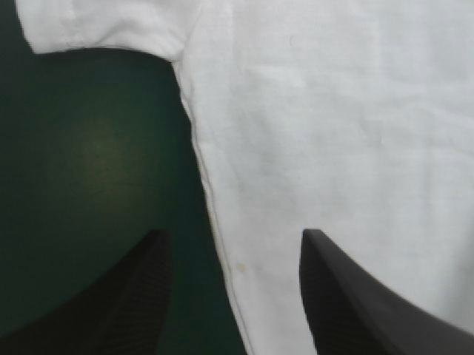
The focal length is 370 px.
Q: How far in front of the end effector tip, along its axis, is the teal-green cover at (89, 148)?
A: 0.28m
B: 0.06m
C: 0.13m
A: B
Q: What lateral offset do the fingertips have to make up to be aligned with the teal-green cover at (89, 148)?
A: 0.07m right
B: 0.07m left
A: B
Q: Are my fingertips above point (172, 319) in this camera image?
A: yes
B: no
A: A
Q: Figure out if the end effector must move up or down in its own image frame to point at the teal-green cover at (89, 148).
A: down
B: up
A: B
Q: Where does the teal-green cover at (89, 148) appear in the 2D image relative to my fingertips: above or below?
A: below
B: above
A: B
